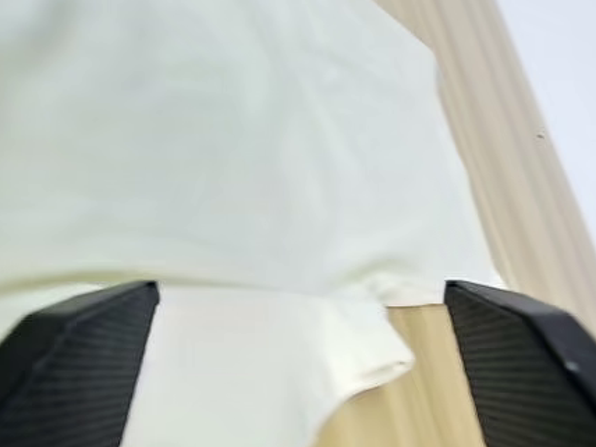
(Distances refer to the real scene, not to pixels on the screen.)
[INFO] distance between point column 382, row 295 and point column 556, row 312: 199 mm
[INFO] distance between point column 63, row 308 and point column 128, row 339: 18 mm
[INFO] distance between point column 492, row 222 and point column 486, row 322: 416 mm
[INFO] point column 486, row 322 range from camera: 84 mm
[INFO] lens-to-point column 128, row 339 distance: 82 mm
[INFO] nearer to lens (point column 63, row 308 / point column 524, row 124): point column 63, row 308
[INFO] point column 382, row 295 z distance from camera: 269 mm
